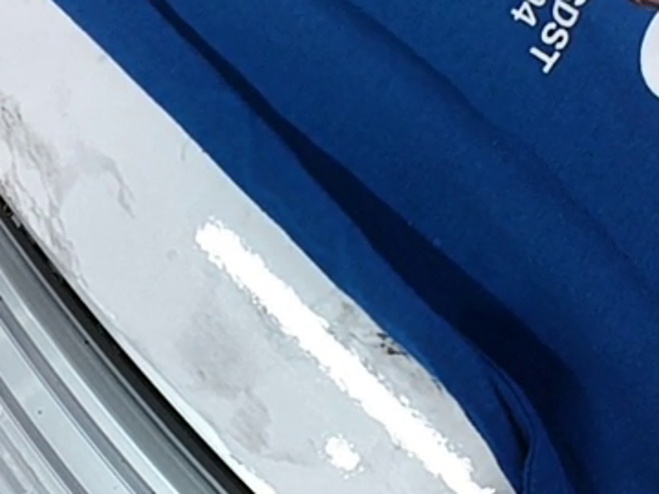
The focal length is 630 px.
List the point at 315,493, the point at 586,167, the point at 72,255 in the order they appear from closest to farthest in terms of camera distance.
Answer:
the point at 586,167 < the point at 315,493 < the point at 72,255

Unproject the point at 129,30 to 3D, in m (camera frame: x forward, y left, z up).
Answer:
(0.193, 0.067, 0.073)

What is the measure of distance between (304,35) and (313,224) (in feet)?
0.18

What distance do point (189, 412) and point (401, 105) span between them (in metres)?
0.12

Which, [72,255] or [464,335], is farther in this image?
[72,255]

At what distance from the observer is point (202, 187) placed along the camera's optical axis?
18.8 centimetres

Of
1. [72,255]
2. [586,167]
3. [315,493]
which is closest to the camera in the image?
[586,167]

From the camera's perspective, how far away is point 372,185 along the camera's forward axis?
0.538 feet

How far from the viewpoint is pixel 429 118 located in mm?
158

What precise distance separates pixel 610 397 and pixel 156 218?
0.469 feet

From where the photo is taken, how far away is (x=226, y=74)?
181 millimetres

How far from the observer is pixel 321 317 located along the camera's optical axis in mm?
173

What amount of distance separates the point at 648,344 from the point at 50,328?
215 mm

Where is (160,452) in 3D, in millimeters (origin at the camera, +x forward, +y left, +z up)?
(213, 62, -74)

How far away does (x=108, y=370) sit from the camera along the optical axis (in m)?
0.22

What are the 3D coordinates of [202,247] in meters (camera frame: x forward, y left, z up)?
(0.187, 0.038, 0.000)

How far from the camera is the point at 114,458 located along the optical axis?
0.22 meters

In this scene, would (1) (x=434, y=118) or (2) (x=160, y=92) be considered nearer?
(1) (x=434, y=118)

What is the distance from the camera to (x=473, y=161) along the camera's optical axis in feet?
0.50

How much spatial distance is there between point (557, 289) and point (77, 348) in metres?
0.18

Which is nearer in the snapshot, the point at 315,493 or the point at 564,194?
the point at 564,194

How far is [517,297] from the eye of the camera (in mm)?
150

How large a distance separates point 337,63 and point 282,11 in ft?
0.08
